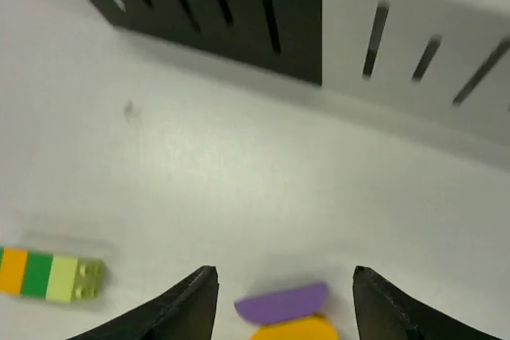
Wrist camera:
Q1. Determine the distance from the lime green brick at pixel x=63, y=273 to the dark green brick at pixel x=38, y=261.
Options: 0.4 centimeters | 1.0 centimeters | 0.2 centimeters | 2.1 centimeters
A1. 2.1 centimeters

Q2. The lime green brick at pixel x=63, y=273 — depth?
Options: 47.2 centimeters | 27.0 centimeters | 144.0 centimeters | 82.4 centimeters
A2. 27.0 centimeters

Q3. How long is the lime green brick at pixel x=63, y=273 from one end to the other?
Options: 3.1 centimeters | 4.6 centimeters
A3. 3.1 centimeters

Q4. The dark green brick at pixel x=38, y=261 length?
Options: 1.4 centimeters | 3.0 centimeters
A4. 3.0 centimeters

